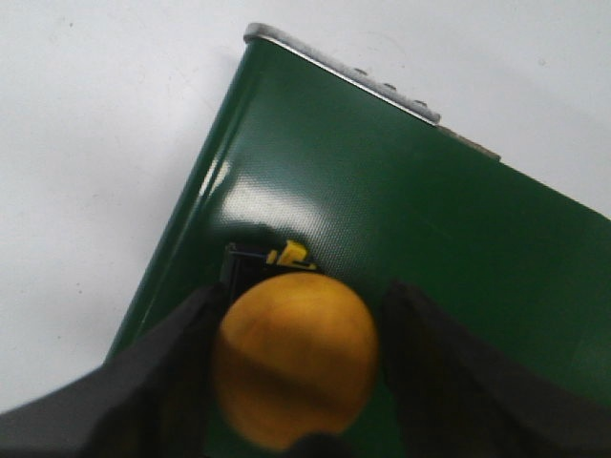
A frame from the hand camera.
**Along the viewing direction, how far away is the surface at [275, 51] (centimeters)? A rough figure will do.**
17

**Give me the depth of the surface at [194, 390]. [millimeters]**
97

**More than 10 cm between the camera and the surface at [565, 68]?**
Yes

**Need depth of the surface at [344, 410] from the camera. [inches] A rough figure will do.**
4

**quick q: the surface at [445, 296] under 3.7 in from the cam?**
No

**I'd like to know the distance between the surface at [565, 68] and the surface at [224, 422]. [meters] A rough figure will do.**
0.27

